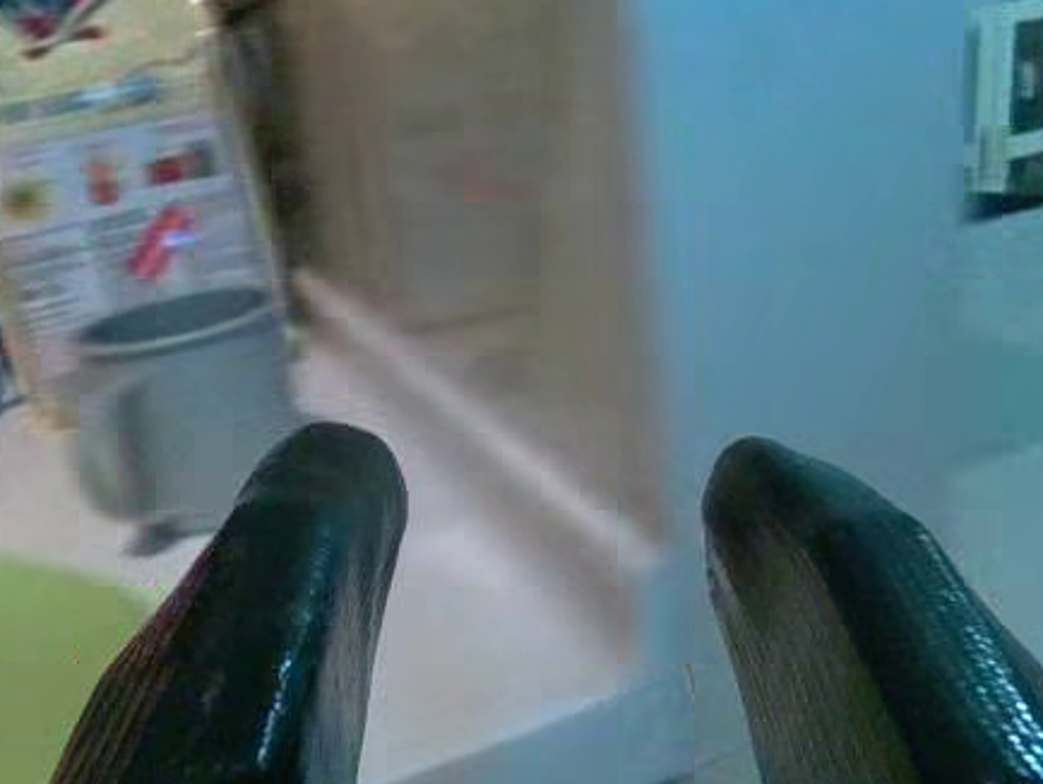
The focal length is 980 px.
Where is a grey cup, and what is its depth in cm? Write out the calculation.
Position in the image: (188, 395)
Edge pixels: (75, 445), (290, 391)
Size in pixels = √((290 - 75)² + (445 - 391)²) = 222 px
Real size ≈ 8.3 cm
Depth = focal length × real size / size in pixels = 980 × 8.3 / 222 = 36.6 cm
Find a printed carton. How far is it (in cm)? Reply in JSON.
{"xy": [80, 179], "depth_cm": 49.3}
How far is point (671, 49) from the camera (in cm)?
21.2
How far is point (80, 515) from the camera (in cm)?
41.4
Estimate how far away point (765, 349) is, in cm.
24.4
